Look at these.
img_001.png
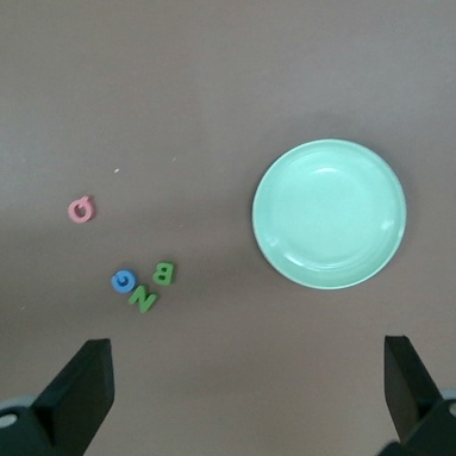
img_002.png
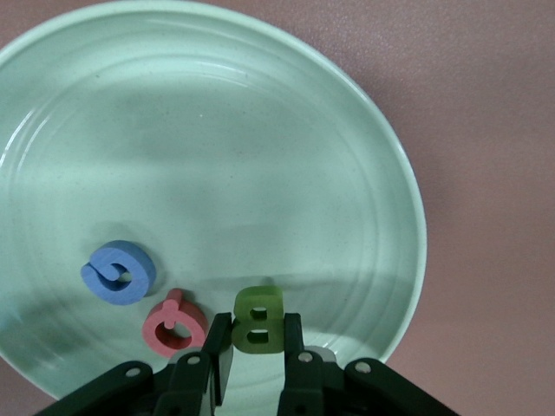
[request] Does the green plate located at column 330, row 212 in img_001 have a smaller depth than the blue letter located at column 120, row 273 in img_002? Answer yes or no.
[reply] No.
